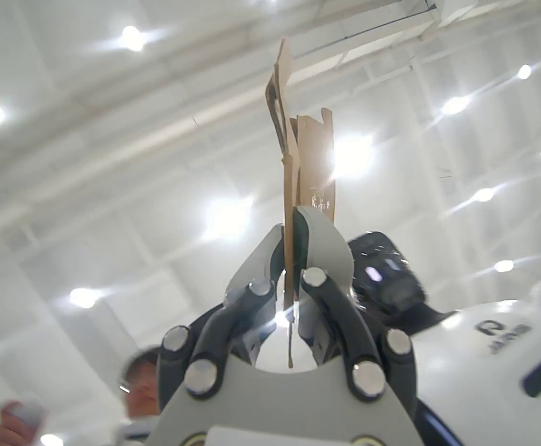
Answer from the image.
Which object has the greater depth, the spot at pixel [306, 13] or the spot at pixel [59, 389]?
the spot at pixel [59, 389]
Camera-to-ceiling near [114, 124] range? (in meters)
about 4.24 m
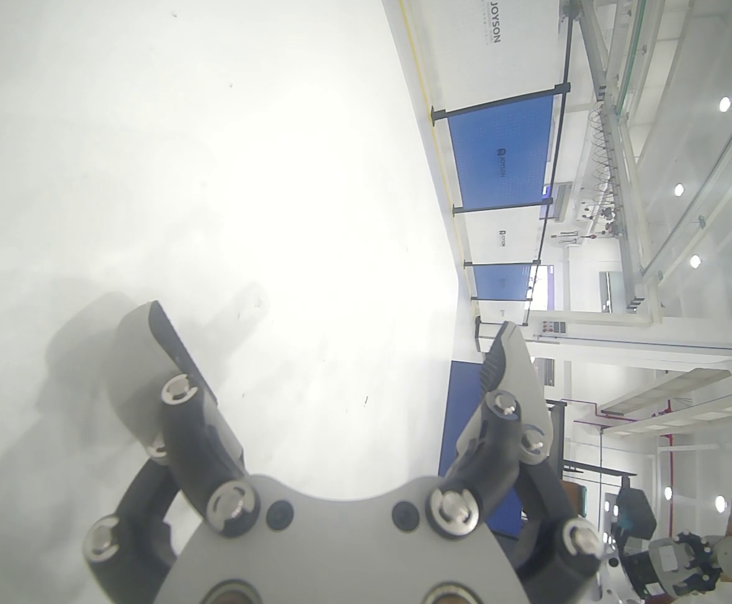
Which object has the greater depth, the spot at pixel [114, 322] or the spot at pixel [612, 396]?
the spot at pixel [612, 396]
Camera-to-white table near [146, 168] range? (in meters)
about 0.11 m
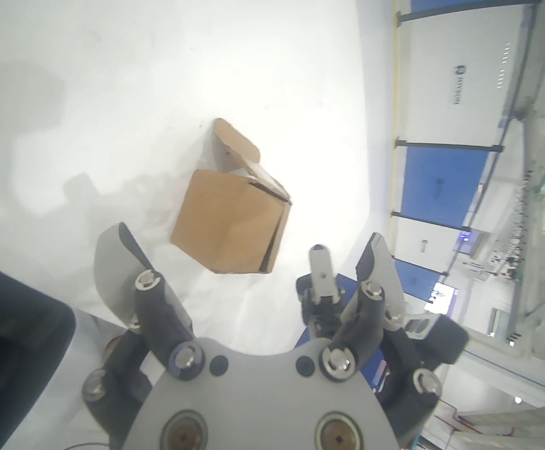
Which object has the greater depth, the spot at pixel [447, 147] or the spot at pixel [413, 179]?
the spot at pixel [413, 179]
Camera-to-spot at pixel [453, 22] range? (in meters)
about 1.65 m
